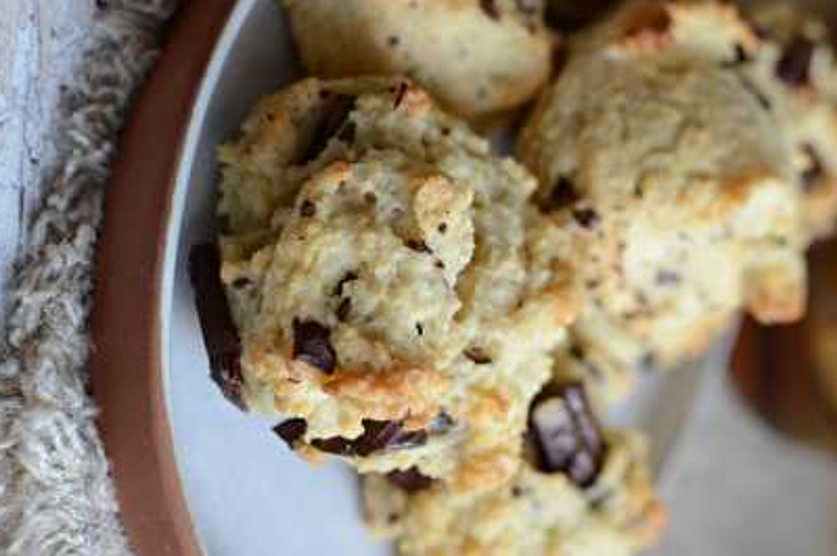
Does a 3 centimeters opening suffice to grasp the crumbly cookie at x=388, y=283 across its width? No
